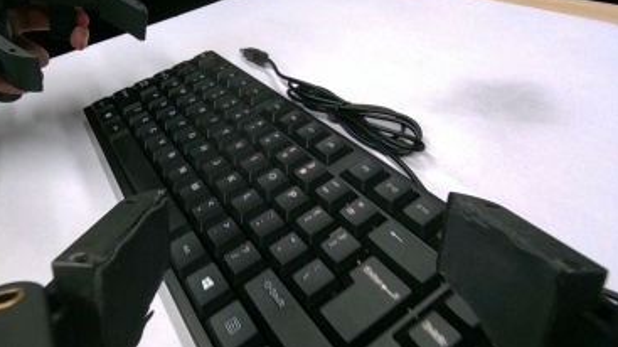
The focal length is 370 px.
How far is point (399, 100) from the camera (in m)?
0.27
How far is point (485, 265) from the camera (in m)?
0.08
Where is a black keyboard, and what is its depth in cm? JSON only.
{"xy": [315, 298], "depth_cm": 15.0}
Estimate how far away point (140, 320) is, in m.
0.07
